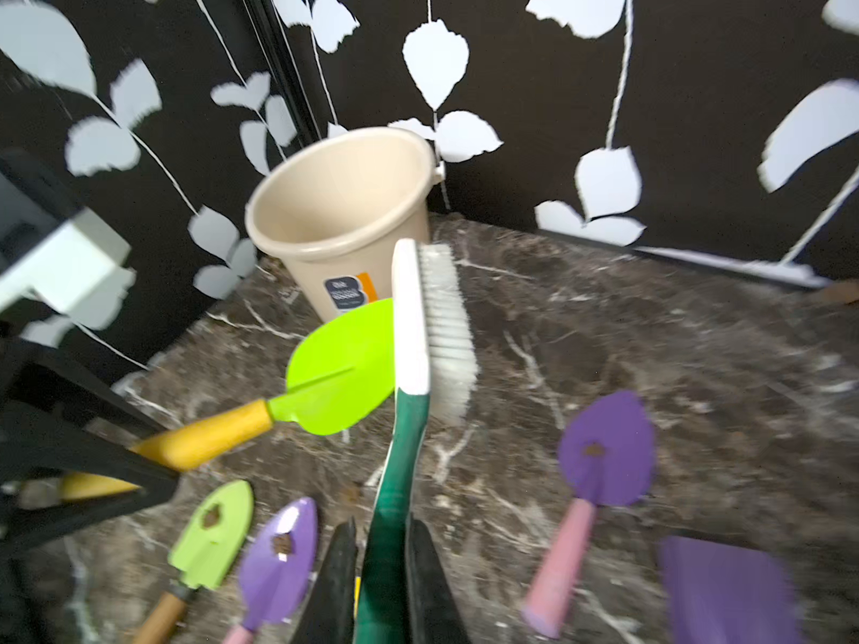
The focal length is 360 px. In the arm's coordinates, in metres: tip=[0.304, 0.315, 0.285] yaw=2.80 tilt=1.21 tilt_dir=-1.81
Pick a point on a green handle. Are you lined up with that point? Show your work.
Green handle: pixel (383, 578)
Going straight down, the gripper lands at: (378, 536)
Gap right in the picture ≈ 0.005 m
Gap up in the picture ≈ -0.011 m
Picture right, in the arm's axes = (cos(yaw), sin(yaw)) = (cos(2.80), sin(2.80)) = (-0.942, 0.335)
Picture up, in the arm's axes = (-sin(yaw), cos(yaw)) = (-0.335, -0.942)
Move = gap right * picture right + gap up * picture up = 0.005 * (-0.942, 0.335) + (-0.011) * (-0.335, -0.942) = (-0.001, 0.012) m
Target = tip + move = (0.304, 0.315) + (-0.001, 0.012) = (0.303, 0.327) m
Distance to move = sqrt((-0.001)^2 + 0.012^2) = 0.012 m
Lined up (within 0.02 m)? 0.012 < 0.02, so yes
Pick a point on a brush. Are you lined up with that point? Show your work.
Brush: pixel (430, 309)
Going straight down, the gripper lands at: (378, 536)
Gap right in the picture ≈ 0.021 m
Gap up in the picture ≈ 0.073 m
Picture right, in the arm's axes = (cos(yaw), sin(yaw)) = (cos(2.80), sin(2.80)) = (-0.942, 0.335)
Picture up, in the arm's axes = (-sin(yaw), cos(yaw)) = (-0.335, -0.942)
Move = gap right * picture right + gap up * picture up = 0.021 * (-0.942, 0.335) + 0.073 * (-0.335, -0.942) = (-0.044, -0.062) m
Target = tip + move = (0.304, 0.315) + (-0.044, -0.062) = (0.260, 0.253) m
Distance to move = sqrt((-0.044)^2 + (-0.062)^2) = 0.076 m
Lined up (within 0.02 m)? 0.076 >= 0.02, so no
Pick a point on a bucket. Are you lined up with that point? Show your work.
Bucket: pixel (333, 209)
Going straight down, the gripper lands at: (378, 536)
Gap right in the picture ≈ -0.100 m
Gap up in the picture ≈ 0.410 m
Picture right, in the arm's axes = (cos(yaw), sin(yaw)) = (cos(2.80), sin(2.80)) = (-0.942, 0.335)
Picture up, in the arm's axes = (-sin(yaw), cos(yaw)) = (-0.335, -0.942)
Move = gap right * picture right + gap up * picture up = -0.100 * (-0.942, 0.335) + 0.410 * (-0.335, -0.942) = (-0.043, -0.420) m
Target = tip + move = (0.304, 0.315) + (-0.043, -0.420) = (0.261, -0.105) m
Distance to move = sqrt((-0.043)^2 + (-0.420)^2) = 0.422 m
Lined up (within 0.02 m)? 0.422 >= 0.02, so no
